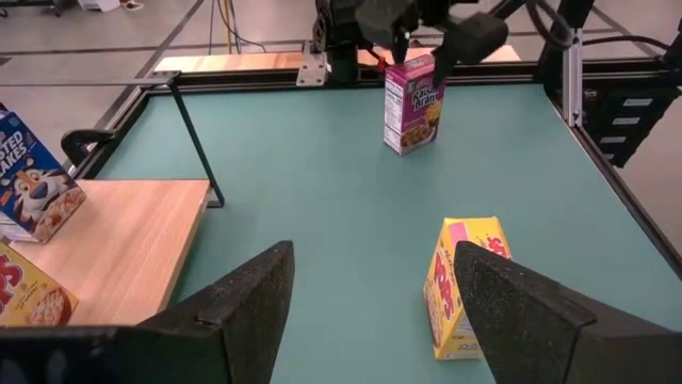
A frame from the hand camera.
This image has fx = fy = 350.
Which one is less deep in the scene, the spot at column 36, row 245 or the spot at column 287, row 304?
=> the spot at column 287, row 304
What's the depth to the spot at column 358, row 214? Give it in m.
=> about 0.44 metres
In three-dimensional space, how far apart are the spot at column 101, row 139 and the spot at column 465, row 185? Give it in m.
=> about 0.55 metres
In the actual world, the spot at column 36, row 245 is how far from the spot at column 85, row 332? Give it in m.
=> about 0.45 metres
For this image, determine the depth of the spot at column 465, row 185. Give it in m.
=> about 0.46 metres
